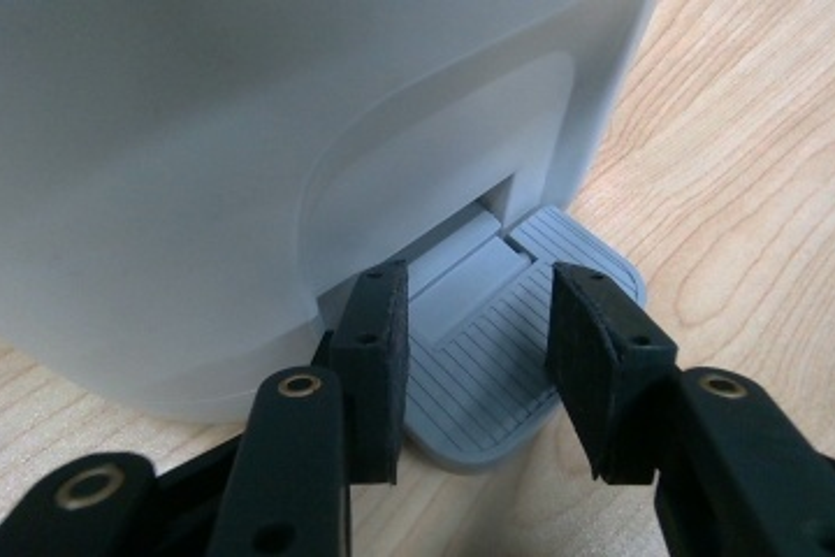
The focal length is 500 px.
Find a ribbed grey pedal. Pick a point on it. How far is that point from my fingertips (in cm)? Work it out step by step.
Where the fingertips would meet: pixel (477, 307), depth ≈ 11.2 cm
Ribbed grey pedal: pixel (481, 388), depth ≈ 9.8 cm
Forward = object depth − fingertip depth = 9.8 − 11.2 = -1.4 cm
Right of the fingertips ≈ -0.1 cm
Down from the fingertips ≈ 1.5 cm
Straight-line distance = √(forward² + right² + down²) = √((-1.4)² + (-0.1)² + 1.5²) = 2.1 cm
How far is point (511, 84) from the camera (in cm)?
7.5
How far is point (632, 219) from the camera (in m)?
0.149
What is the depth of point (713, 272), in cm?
13.8
